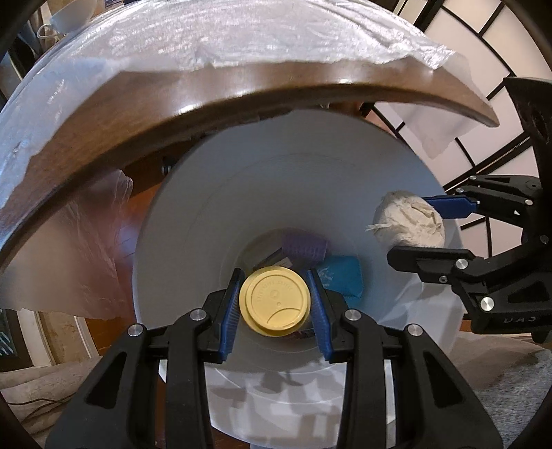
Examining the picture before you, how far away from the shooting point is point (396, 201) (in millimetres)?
122

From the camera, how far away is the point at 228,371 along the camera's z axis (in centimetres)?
15.2

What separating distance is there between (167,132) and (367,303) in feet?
0.931

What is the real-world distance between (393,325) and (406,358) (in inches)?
7.09

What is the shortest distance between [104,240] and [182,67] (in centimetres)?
56.4

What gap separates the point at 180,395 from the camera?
3.9 cm

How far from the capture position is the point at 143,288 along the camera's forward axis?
110 mm

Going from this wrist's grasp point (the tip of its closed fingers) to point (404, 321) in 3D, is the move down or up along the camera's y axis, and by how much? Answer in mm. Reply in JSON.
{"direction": "down", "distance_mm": 70}

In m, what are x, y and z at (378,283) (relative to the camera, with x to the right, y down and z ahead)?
(0.137, 0.075, 0.245)

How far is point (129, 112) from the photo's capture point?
0.057 meters

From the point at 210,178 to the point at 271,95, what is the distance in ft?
0.328

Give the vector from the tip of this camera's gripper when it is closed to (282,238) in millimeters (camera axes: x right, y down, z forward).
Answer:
(13, -16, 190)

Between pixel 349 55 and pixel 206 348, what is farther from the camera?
pixel 349 55

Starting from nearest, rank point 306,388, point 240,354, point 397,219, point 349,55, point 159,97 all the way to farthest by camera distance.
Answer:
point 159,97 → point 349,55 → point 397,219 → point 306,388 → point 240,354

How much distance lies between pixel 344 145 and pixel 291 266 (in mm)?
208

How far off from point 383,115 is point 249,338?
1282 mm

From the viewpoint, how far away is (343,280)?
0.266m

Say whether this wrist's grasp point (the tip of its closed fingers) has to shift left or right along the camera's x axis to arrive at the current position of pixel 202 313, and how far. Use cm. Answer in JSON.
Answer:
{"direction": "left", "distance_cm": 2.8}

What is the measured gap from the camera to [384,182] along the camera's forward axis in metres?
0.185

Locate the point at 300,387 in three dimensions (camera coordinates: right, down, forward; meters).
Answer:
(0.026, 0.159, 0.163)

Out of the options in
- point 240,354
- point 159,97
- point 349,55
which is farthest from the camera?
point 240,354

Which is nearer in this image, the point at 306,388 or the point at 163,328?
the point at 163,328

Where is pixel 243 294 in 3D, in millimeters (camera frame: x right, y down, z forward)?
(-15, 33, 97)

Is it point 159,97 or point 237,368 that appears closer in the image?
point 159,97

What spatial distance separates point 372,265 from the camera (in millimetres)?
259

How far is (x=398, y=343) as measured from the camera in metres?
0.062

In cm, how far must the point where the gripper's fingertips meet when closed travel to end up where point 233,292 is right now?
4.0
